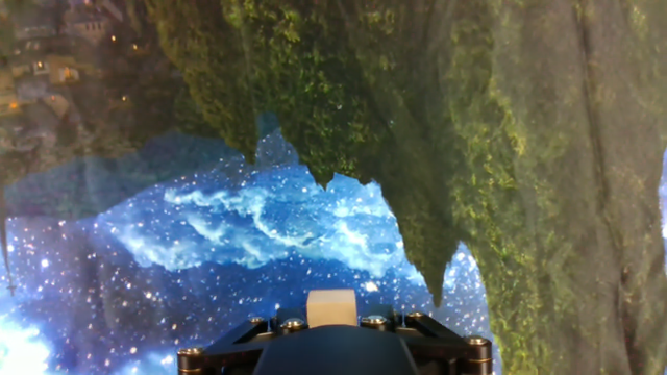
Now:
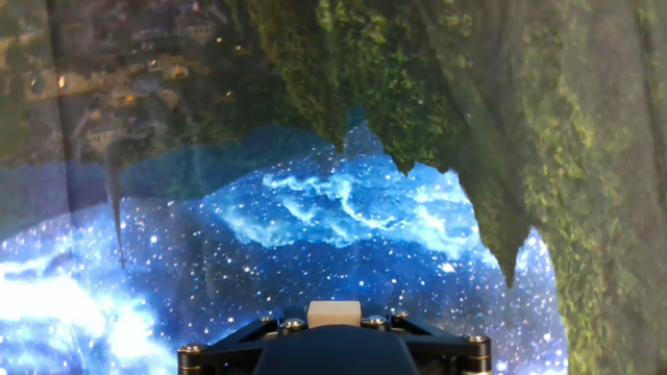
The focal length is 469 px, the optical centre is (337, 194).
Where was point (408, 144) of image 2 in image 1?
[326, 153]
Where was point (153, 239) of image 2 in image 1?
[44, 263]
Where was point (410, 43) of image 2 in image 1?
[327, 41]
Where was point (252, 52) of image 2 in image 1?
[150, 52]
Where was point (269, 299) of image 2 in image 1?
[175, 327]
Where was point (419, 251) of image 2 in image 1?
[340, 270]
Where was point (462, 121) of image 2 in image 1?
[384, 128]
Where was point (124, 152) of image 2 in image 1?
[9, 166]
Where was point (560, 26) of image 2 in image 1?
[491, 23]
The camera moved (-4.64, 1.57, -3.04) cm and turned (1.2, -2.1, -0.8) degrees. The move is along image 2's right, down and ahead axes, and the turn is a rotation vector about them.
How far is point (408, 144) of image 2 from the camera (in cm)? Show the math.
In image 1: (326, 153)
Lens distortion: small
With the camera's turn undone = (326, 153) rotated by (-1.2, 2.1, 0.8) degrees = (344, 163)
Parallax in x = 344 − 408 = -64 px
Pixels from centre = 344 − 337 = 7 px
Depth = (focal length × move right − pixels from centre × move ahead) ÷ parallax = (469 × (-4.64) − 7 × (-3.04)) ÷ (-64) = (-2176.16 − (-21.28)) ÷ (-64) = -2154.88 ÷ (-64) = 33.7 cm
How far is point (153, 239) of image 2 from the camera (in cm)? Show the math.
In image 1: (44, 263)
Lens distortion: small
With the camera's turn undone = (44, 263) rotated by (-1.2, 2.1, 0.8) degrees = (66, 268)
Parallax in x = 66 − 153 = -87 px
Pixels from centre = 66 − 337 = -271 px
Depth = (focal length × move right − pixels from centre × move ahead) ÷ parallax = (469 × (-4.64) − (-271) × (-3.04)) ÷ (-87) = (-2176.16 − 823.84) ÷ (-87) = -3000 ÷ (-87) = 34.5 cm
